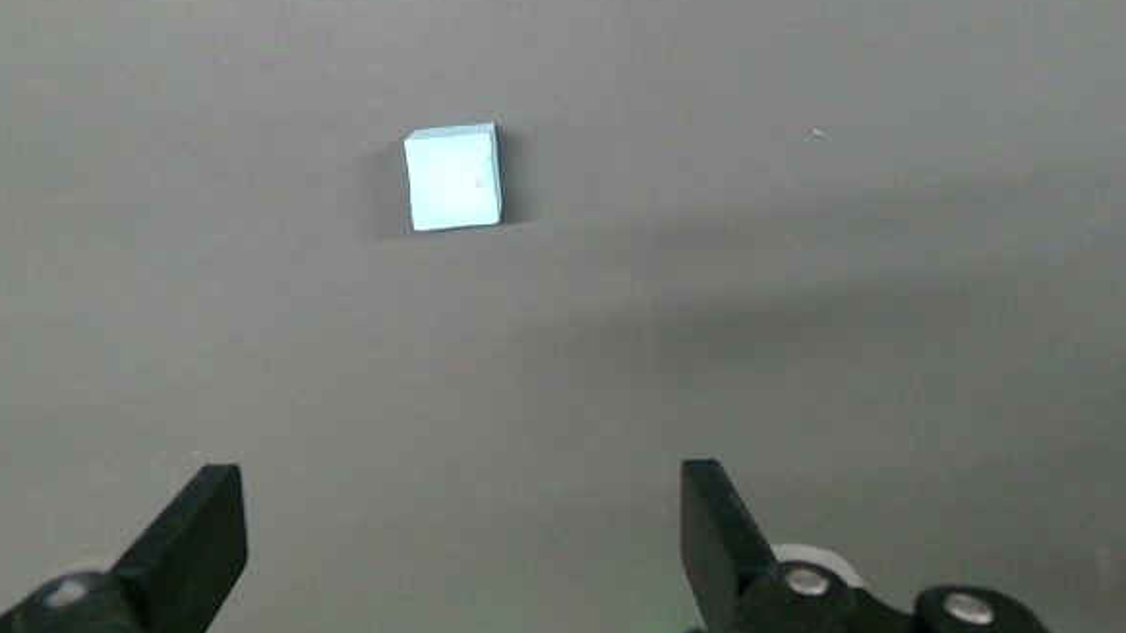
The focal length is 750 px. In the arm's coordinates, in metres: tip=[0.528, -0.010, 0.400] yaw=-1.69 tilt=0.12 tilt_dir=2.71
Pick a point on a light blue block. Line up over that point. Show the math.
Light blue block: pixel (453, 161)
Spot straight below the gripper: (519, 201)
Error right in the image: about -0.041 m
Error up in the image: about 0.037 m
Image right, in the arm's axes = (cos(yaw), sin(yaw)) = (cos(-1.69), sin(-1.69)) = (-0.119, -0.993)
Image up, in the arm's axes = (-sin(yaw), cos(yaw)) = (0.993, -0.119)
Move = error right * image right + error up * image up = -0.041 * (-0.119, -0.993) + 0.037 * (0.993, -0.119) = (0.042, 0.036) m
Target = tip + move = (0.528, -0.010) + (0.042, 0.036) = (0.570, 0.026) m
Distance to move = sqrt(0.042^2 + 0.036^2) = 0.055 m
Lined up before the move (within 0.02 m)? 0.055 >= 0.02, so no
